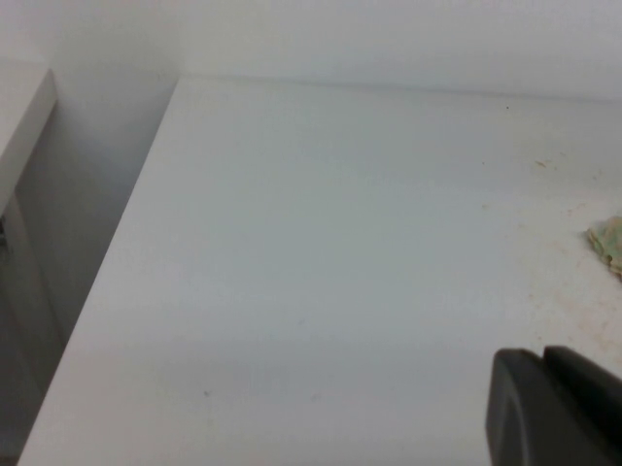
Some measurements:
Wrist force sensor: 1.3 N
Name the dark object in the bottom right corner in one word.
Gripper
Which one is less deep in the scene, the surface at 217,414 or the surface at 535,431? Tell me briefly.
Closer: the surface at 535,431
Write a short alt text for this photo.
A mostly bare white surface with a small greenish item at the right edge and a black gripper in the lower right corner.
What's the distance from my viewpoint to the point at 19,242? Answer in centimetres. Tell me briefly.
64.6 cm or so.
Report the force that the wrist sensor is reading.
The wrist force sensor reads 1.3 N.
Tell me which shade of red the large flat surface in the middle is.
It's white, not red.
